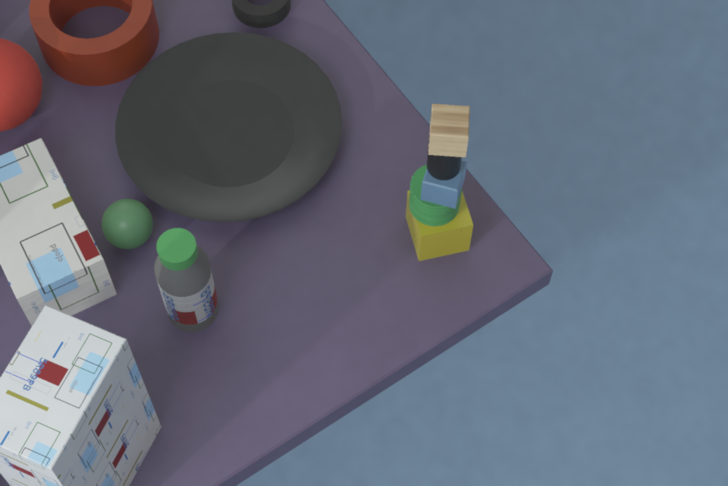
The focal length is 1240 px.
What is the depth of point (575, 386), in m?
1.776
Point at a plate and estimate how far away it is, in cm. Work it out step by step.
Pixel: (228, 127)
Edge pixels: (115, 134), (341, 119)
Size in the image = √((341 − 115)² + (134 − 119)²) = 226 px
Actual size ≈ 20.1 cm
Depth = focal length × actual size ÷ size in the image = 1240 × 20.1 ÷ 226 = 110.3 cm
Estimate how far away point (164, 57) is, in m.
1.144
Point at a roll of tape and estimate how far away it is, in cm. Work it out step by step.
Pixel: (98, 53)
Edge pixels: (38, 43), (158, 43)
Size in the image = 158 − 38 = 120 px
Actual size ≈ 10.9 cm
Depth = focal length × actual size ÷ size in the image = 1240 × 10.9 ÷ 120 = 112.6 cm
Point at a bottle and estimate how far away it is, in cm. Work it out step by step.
Pixel: (185, 281)
Edge pixels: (159, 286), (211, 273)
Size in the image = √((211 − 159)² + (286 − 273)²) = 54 px
Actual size ≈ 4.2 cm
Depth = focal length × actual size ÷ size in the image = 1240 × 4.2 ÷ 54 = 96.4 cm
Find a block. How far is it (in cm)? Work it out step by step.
Pixel: (449, 130)
Edge pixels: (447, 156), (451, 105)
Size in the image = √((451 − 447)² + (156 − 105)²) = 51 px
Actual size ≈ 3.8 cm
Depth = focal length × actual size ÷ size in the image = 1240 × 3.8 ÷ 51 = 92.4 cm
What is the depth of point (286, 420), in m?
0.998
